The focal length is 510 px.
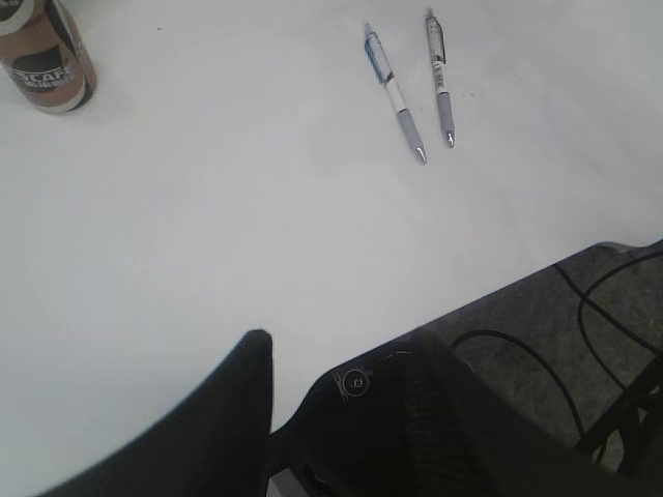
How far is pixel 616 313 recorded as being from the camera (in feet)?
4.72

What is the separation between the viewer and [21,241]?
1.258 feet

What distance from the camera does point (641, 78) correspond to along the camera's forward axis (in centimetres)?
55.9

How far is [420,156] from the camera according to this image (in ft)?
1.55

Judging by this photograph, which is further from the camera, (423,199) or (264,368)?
(423,199)

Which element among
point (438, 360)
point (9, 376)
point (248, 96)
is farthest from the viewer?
point (248, 96)

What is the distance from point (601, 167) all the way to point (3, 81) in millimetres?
547

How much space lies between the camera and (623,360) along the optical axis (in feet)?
4.63

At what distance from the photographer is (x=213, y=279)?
40.9cm

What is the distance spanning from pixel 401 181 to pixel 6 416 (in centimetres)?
35.5

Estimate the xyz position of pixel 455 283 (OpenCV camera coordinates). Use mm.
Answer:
(110, 46, 455)

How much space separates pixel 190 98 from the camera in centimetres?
44.0

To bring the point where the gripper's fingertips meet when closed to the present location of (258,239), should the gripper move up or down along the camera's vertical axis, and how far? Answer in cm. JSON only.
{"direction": "up", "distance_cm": 2.5}

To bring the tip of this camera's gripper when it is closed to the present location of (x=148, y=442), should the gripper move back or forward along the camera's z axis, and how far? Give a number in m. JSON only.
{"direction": "back", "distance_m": 0.046}

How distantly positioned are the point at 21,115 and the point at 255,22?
0.695ft

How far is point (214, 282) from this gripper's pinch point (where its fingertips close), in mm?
304

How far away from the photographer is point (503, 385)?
1.32 m

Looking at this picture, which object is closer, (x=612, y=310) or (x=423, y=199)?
(x=423, y=199)

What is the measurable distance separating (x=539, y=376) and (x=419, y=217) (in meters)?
1.07

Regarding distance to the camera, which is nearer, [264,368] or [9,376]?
[264,368]

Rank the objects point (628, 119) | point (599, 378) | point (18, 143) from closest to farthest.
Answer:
point (18, 143) → point (628, 119) → point (599, 378)

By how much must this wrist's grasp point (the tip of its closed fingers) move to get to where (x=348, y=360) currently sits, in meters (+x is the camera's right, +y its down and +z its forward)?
(0.011, 0.076, 0.305)

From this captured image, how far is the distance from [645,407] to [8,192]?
24.16 inches

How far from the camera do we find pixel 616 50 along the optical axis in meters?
0.56

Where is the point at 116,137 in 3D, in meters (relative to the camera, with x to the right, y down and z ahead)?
(-0.176, -0.077, 0.418)

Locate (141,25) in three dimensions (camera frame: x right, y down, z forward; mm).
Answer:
(-165, -179, 445)

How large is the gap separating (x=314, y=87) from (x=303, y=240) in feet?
0.48
